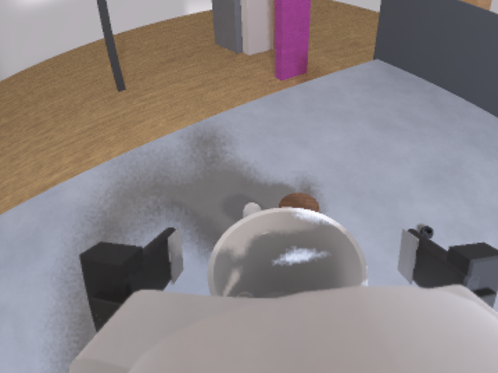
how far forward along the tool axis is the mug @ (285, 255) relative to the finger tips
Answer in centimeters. approximately 6.1cm
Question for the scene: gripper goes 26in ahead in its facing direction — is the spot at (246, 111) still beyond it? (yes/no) no
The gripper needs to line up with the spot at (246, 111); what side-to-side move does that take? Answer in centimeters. left 5.3cm
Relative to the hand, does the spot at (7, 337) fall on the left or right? left
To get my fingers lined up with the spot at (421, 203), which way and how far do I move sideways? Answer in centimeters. right 16.0cm
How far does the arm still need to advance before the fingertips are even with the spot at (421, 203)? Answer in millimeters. approximately 178mm
